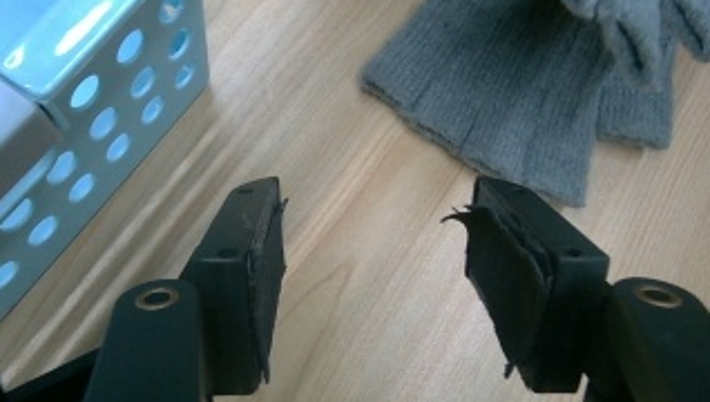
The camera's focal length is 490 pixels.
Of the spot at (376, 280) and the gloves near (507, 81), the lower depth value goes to the spot at (376, 280).
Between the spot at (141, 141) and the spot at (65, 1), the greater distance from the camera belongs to the spot at (141, 141).
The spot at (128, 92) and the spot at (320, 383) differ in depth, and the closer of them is the spot at (128, 92).
